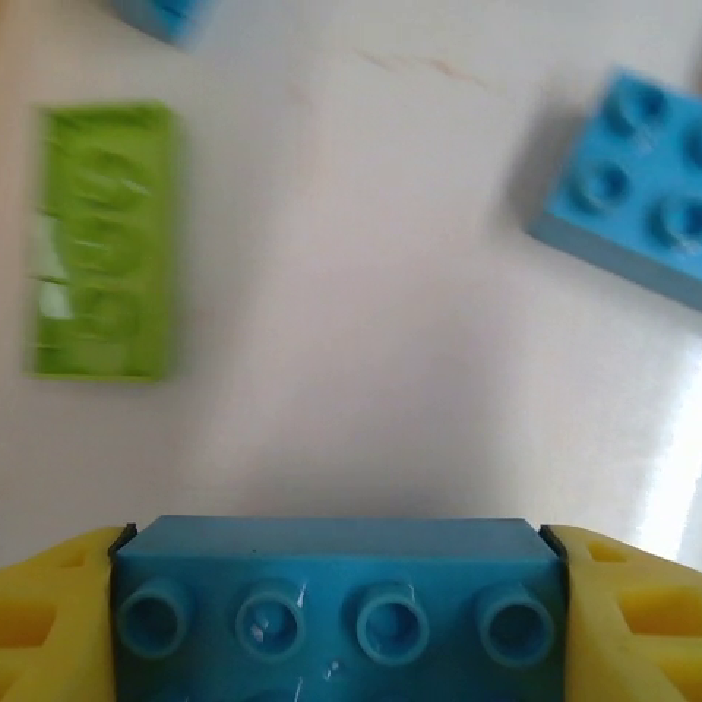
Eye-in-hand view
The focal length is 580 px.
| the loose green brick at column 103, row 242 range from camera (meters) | 0.132 |
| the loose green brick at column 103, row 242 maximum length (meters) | 0.064 |
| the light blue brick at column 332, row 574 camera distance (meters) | 0.072 |
